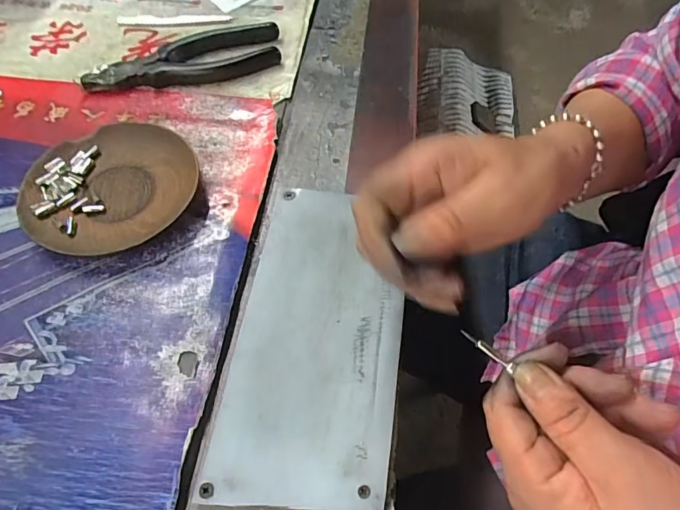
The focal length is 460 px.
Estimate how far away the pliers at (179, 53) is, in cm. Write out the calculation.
Edge pixels: (80, 78), (278, 39)
Real size across the line of sight ~ 17.3 cm
Size in pixels = sqrt((278 - 80)**2 + (78 - 39)**2) = 202 px
Distance = focal length * real size / size in pixels = 460 * 17.3 / 202 = 39.4 cm
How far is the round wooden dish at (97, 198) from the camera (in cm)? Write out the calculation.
Edge pixels: (21, 227), (196, 155)
Real size across the line of sight ~ 13.1 cm
Size in pixels = sqrt((196 - 21)**2 + (227 - 155)**2) = 189 px
Distance = focal length * real size / size in pixels = 460 * 13.1 / 189 = 31.9 cm
